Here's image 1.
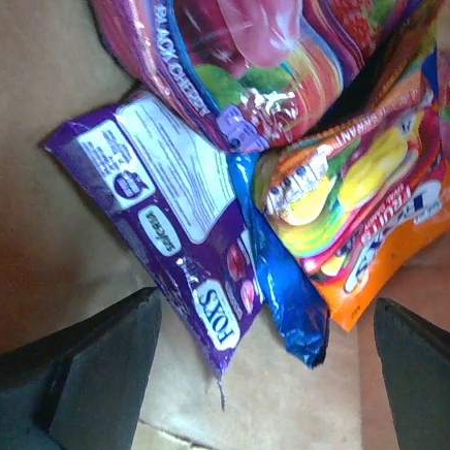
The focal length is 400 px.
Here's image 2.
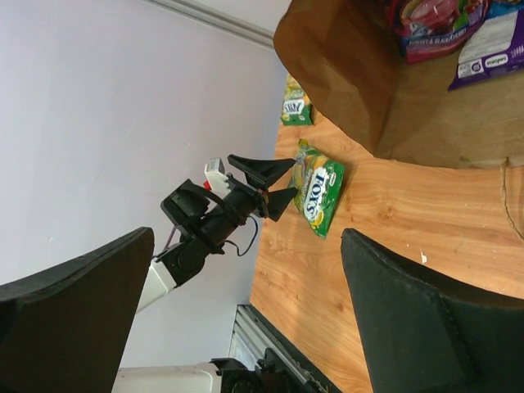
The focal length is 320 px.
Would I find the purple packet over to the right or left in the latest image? Right
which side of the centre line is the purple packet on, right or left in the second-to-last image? Left
